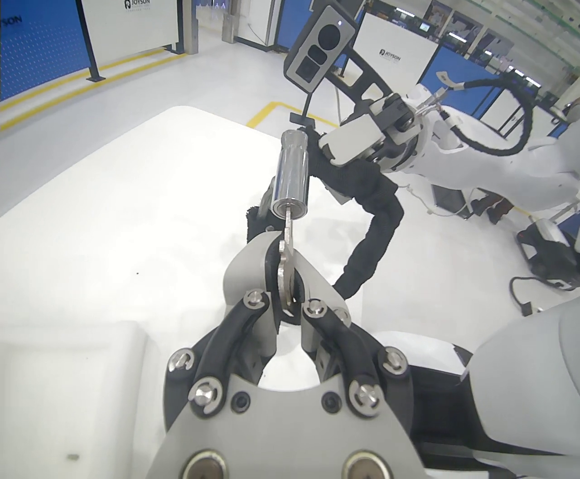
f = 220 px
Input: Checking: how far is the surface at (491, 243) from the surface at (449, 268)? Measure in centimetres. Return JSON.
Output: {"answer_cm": 81.6}
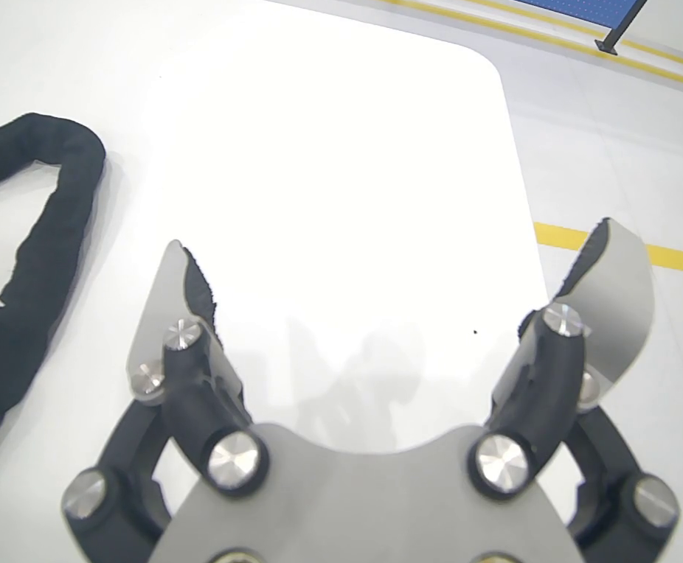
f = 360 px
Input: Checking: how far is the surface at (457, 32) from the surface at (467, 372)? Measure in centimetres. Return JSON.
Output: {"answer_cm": 223.8}
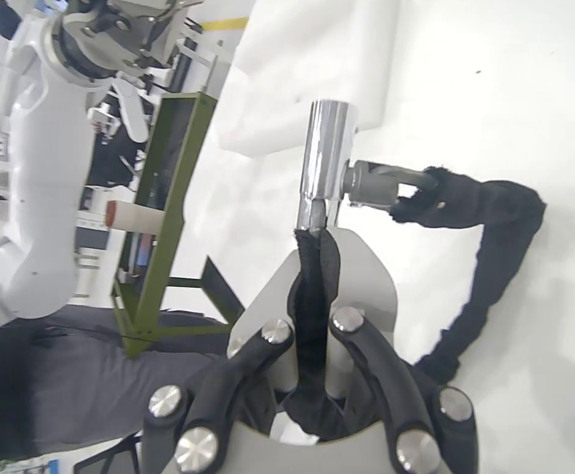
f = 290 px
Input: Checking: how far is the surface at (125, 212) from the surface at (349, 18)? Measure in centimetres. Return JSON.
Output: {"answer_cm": 69.4}
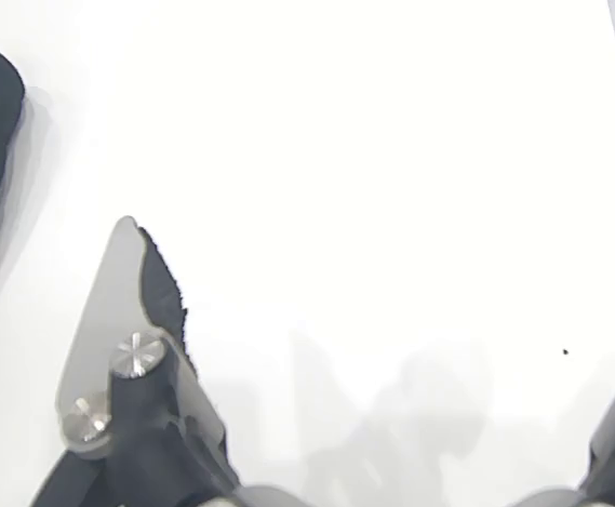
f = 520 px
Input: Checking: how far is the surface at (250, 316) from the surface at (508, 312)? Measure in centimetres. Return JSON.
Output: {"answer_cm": 11.0}
